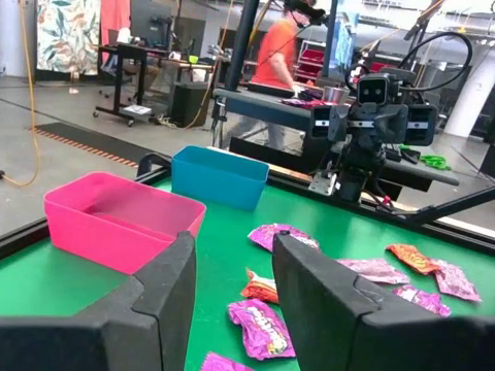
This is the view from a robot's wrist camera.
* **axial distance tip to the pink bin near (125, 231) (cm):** 24
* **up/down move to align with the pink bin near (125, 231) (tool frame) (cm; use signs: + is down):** +12
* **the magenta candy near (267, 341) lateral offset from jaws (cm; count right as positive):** +5
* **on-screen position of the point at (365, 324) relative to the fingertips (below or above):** below
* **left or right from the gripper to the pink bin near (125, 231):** left
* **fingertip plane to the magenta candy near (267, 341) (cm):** 16
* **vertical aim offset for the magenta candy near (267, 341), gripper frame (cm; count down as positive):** +20
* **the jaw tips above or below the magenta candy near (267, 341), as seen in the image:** above
